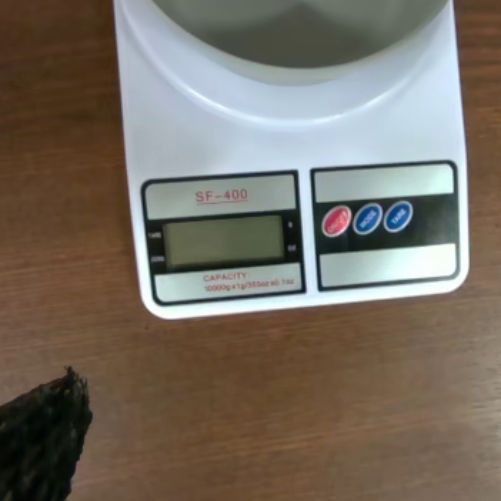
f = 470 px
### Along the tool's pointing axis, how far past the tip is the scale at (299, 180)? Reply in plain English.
The approach depth from the fingertips to the scale at (299, 180) is about 12.8 centimetres.

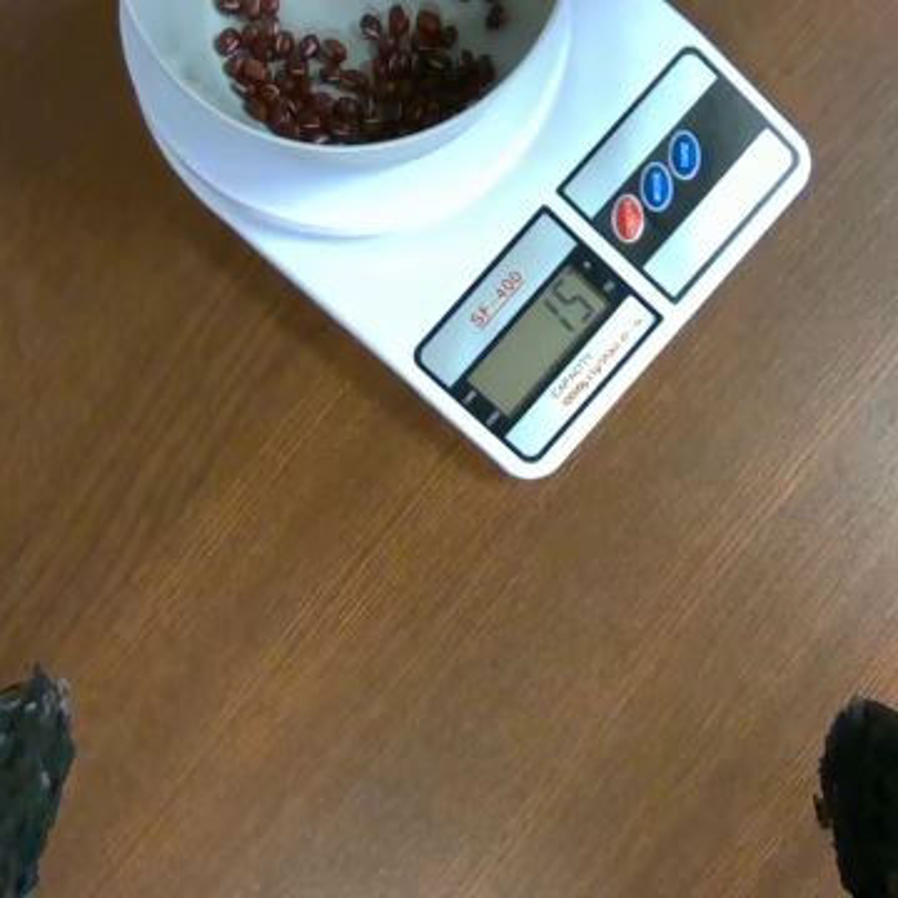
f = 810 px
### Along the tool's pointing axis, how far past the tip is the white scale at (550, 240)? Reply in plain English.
The approach depth from the fingertips to the white scale at (550, 240) is about 20.3 centimetres.

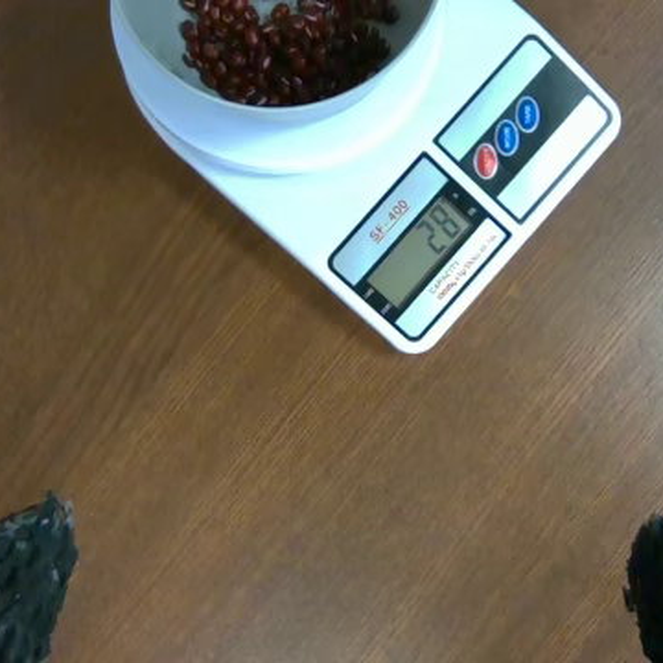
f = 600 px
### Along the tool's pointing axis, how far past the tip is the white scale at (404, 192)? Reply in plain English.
The approach depth from the fingertips to the white scale at (404, 192) is about 20.0 centimetres.

